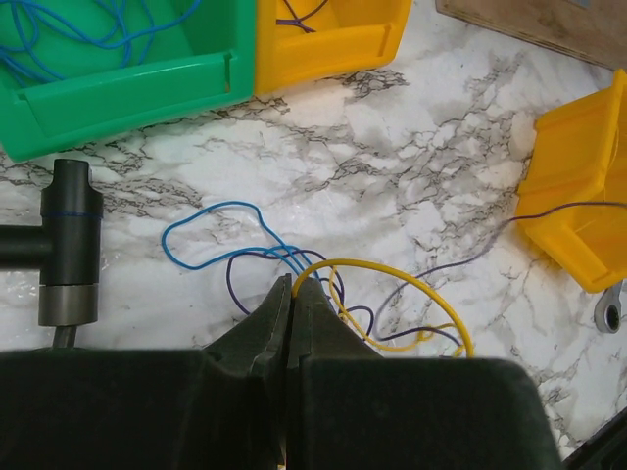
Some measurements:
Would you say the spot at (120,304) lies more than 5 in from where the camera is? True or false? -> True
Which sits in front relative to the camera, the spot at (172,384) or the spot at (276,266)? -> The spot at (172,384)
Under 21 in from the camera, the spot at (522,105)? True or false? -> True
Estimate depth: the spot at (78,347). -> 7.4 in
